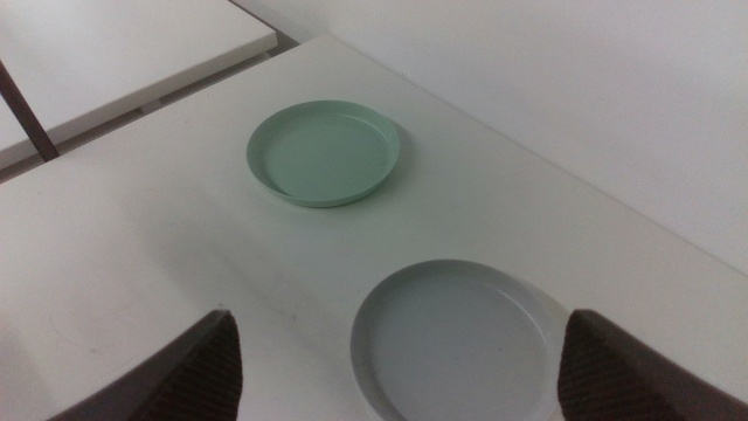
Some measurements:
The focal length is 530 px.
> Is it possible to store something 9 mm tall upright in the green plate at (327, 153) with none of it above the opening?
Yes.
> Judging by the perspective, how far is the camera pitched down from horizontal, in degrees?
47
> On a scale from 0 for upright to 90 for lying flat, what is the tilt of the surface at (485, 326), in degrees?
87
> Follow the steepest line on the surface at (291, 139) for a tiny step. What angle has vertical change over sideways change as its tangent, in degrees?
0
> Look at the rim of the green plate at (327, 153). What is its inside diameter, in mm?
180
